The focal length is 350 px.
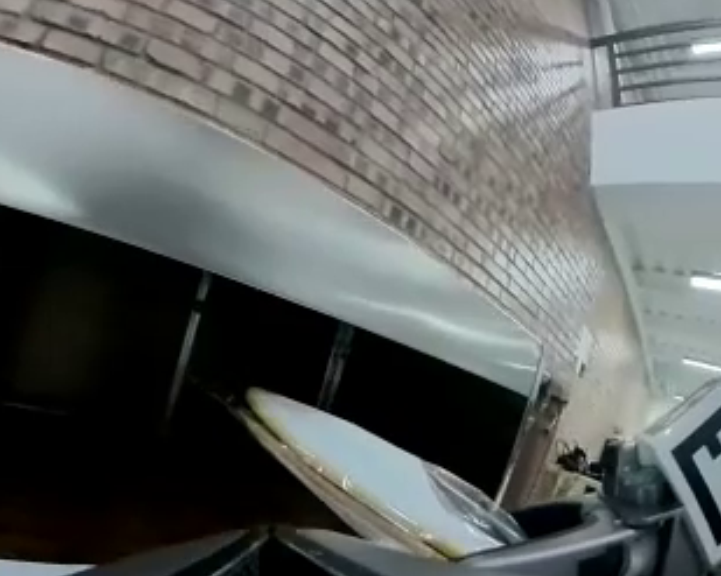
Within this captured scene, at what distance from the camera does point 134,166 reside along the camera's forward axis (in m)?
0.15

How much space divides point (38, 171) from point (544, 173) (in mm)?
2077

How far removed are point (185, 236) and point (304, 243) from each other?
7.6 centimetres

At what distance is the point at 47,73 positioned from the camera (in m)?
0.12

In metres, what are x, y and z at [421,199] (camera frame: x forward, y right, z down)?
(1.129, 0.189, -0.272)

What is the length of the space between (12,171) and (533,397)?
2.079 ft

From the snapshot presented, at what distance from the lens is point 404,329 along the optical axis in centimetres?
29.6

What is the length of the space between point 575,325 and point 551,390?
2.03 m

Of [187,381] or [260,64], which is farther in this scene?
[260,64]

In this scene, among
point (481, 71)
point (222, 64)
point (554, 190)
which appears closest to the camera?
point (222, 64)

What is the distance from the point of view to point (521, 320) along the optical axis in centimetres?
168.0

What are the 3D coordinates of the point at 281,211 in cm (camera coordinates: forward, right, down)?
(21.1, -4.6, -4.7)

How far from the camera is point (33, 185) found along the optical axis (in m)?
0.12

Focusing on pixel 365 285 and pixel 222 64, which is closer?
pixel 365 285

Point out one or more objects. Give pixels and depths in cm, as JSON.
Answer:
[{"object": "slipper", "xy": [365, 474], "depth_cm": 18.7}]

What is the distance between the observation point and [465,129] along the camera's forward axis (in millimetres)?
1302

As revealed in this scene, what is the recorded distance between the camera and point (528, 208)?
5.490 ft

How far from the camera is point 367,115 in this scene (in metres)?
0.98
